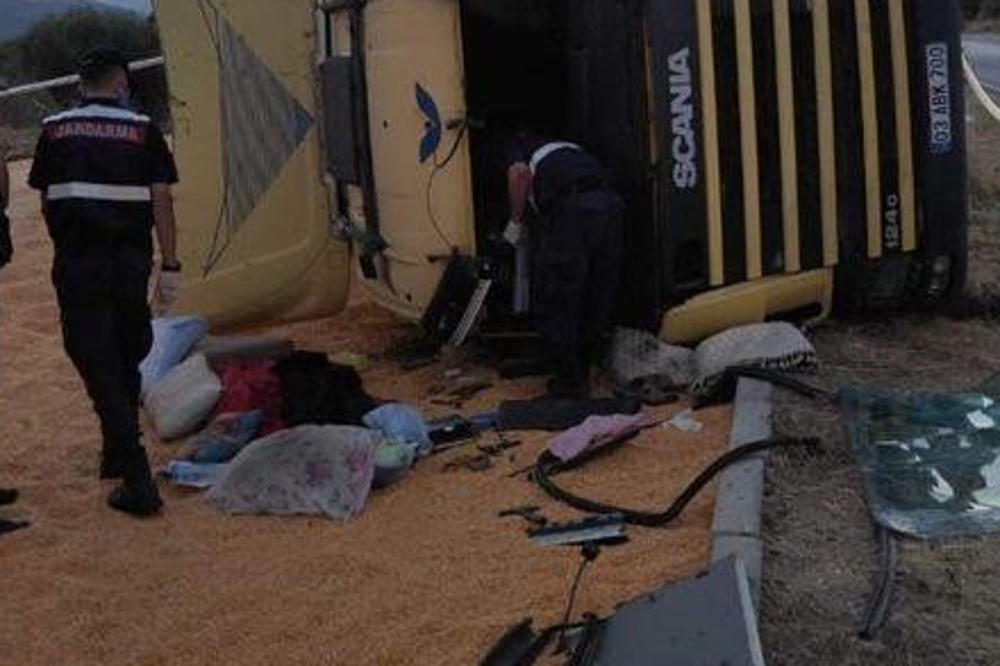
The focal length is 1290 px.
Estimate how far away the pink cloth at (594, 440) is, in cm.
539.5
